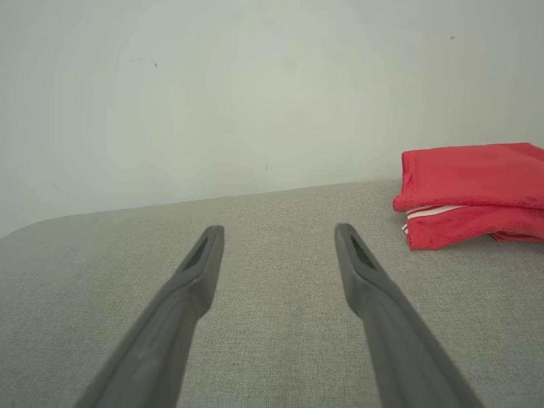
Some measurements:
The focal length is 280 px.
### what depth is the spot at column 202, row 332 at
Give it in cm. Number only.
24

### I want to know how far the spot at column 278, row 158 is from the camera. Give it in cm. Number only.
63

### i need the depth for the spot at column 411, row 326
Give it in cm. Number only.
6

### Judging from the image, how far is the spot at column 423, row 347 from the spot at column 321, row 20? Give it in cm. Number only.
59

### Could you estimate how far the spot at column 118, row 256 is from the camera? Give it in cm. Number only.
37

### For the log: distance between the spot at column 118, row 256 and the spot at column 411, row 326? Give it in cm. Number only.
39

